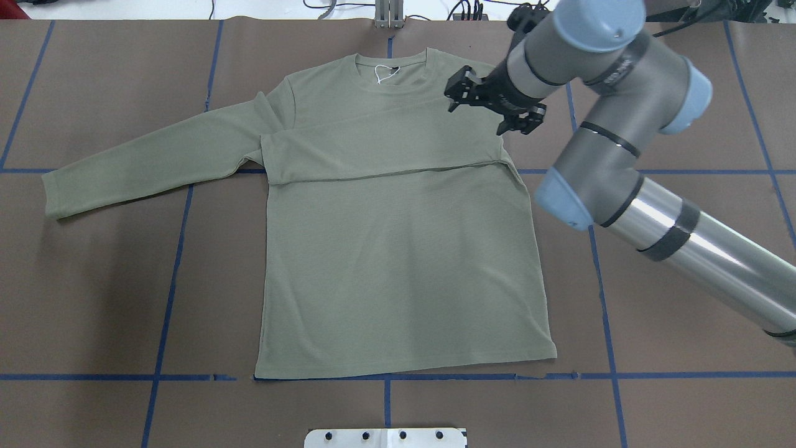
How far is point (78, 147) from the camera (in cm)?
90.8
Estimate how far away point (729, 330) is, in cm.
79.4
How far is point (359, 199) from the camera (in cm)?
86.9
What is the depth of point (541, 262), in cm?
83.0
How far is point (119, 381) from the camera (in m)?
0.745
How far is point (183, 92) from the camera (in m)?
0.967
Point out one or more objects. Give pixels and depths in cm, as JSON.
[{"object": "aluminium frame post", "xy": [388, 14], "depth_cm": 99.2}]
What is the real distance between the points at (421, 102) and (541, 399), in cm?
63.5
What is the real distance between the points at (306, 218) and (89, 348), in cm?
44.0
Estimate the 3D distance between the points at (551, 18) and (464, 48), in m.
0.582
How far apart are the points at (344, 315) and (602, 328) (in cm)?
47.1
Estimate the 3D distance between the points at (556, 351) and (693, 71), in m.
0.499
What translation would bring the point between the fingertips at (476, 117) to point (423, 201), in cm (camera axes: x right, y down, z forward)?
-8.0, 13.4, 14.0
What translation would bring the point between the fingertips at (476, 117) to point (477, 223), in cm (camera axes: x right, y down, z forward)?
2.5, 17.8, 12.4
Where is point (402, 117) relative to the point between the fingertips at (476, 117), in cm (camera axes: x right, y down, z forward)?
-12.2, -5.1, 20.8
